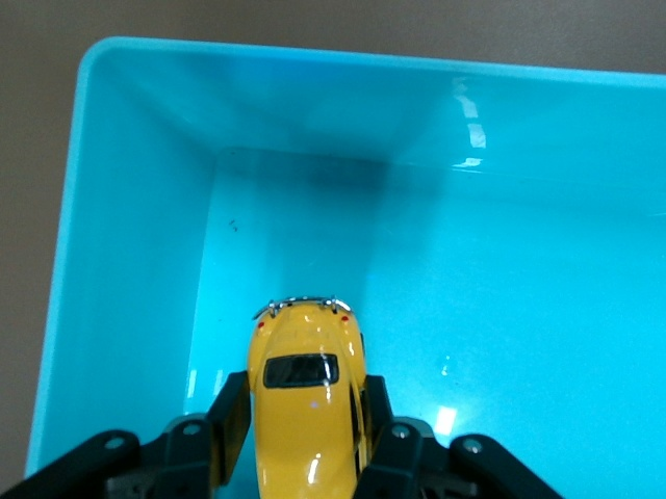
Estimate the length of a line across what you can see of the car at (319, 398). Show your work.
Actual span ≈ 4.1 cm
Edge pixels: (253, 405), (367, 394)
Span in pixels = sqrt((367 - 253)^2 + (405 - 394)^2) = 115 px
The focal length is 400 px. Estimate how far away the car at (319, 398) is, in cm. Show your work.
Depth = focal length * actual span / span in pixels = 400 * 4.1 / 115 = 14.3 cm
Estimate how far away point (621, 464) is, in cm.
21.3
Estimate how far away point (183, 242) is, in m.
0.22
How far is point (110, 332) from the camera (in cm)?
16.4
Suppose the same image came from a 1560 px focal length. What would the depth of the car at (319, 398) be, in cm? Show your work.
Depth = focal length * actual span / span in pixels = 1560 * 4.1 / 115 = 55.6 cm
